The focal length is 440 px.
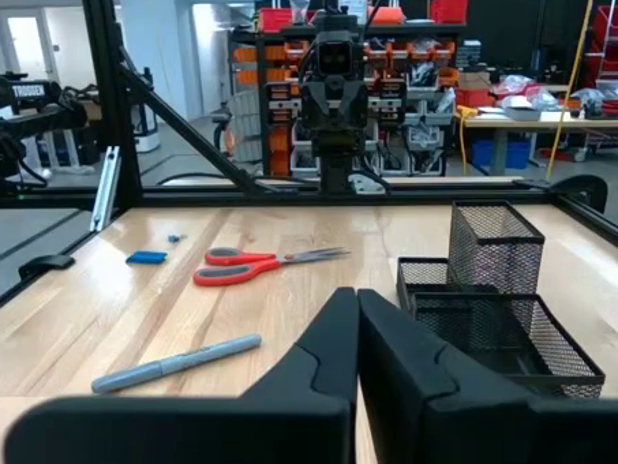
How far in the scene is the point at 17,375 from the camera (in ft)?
1.171

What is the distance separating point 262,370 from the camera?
0.357m

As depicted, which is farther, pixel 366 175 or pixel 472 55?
pixel 472 55

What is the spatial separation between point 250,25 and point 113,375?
2661 mm

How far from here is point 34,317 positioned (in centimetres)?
43.8

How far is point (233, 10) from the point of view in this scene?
5130 millimetres

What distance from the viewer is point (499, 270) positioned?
0.359 metres

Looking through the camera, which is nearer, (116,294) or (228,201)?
(116,294)

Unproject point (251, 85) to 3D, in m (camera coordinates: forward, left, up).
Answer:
(2.685, 0.350, 0.895)

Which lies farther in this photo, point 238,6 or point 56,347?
point 238,6

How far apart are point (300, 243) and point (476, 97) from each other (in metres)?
2.286

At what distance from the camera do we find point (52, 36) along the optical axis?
476.3 cm

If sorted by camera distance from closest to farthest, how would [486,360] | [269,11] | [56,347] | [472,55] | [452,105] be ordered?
[486,360] < [56,347] < [452,105] < [269,11] < [472,55]

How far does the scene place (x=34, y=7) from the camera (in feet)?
15.161

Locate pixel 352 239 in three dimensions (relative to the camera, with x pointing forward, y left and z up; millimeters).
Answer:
(607, -60, -10)

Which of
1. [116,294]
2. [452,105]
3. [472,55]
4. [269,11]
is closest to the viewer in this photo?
[116,294]

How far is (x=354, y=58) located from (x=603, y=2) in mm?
5055

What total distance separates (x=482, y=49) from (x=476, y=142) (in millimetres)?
1548

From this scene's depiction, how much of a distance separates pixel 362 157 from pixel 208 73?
5.033 meters

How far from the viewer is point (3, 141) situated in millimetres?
724

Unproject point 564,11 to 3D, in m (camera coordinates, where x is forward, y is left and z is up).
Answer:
(4.111, -2.416, 2.086)

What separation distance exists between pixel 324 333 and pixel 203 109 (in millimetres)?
5657

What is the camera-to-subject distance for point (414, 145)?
7.413 feet
